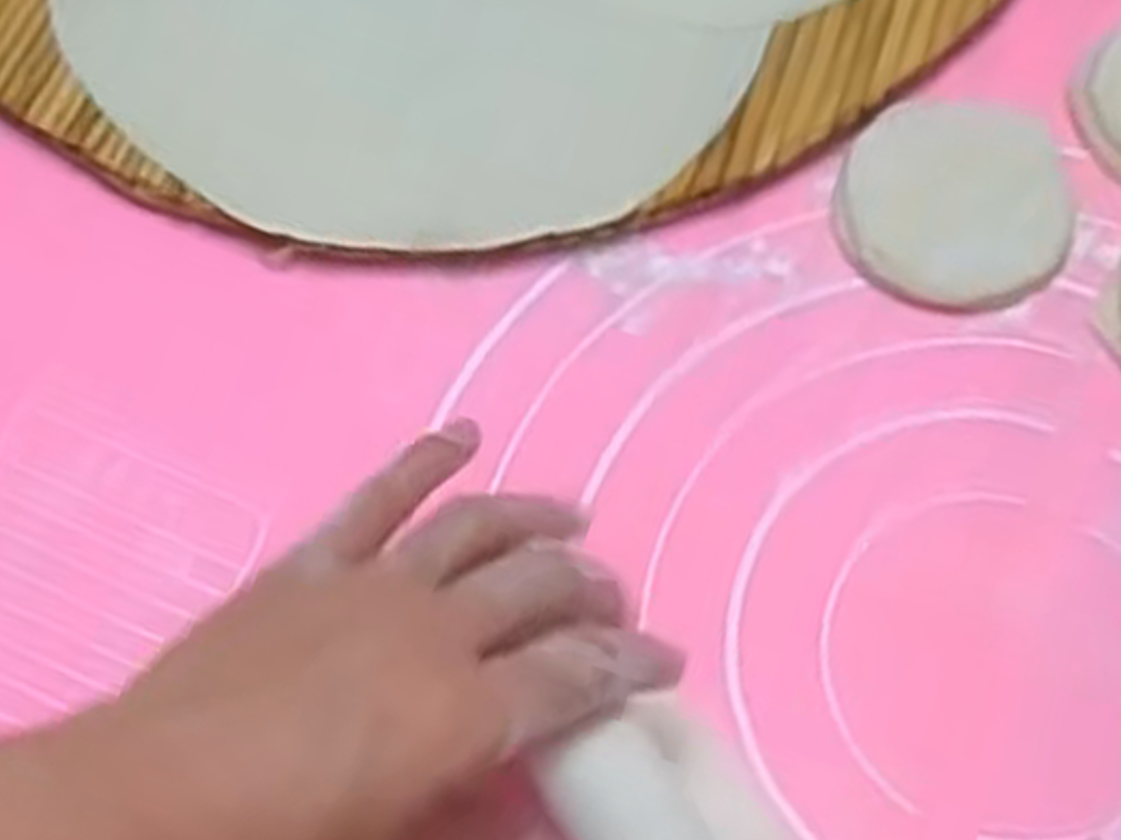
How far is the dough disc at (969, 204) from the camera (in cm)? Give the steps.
Opposite edges: (832, 207), (1076, 209)
Real span ~ 7.6 cm
Span in the image = sqrt((1076 - 832)**2 + (209 - 207)**2) = 244 px
Focal length ~ 1660 px
Distance = focal length * real span / span in the image = 1660 * 7.6 / 244 = 51.7 cm
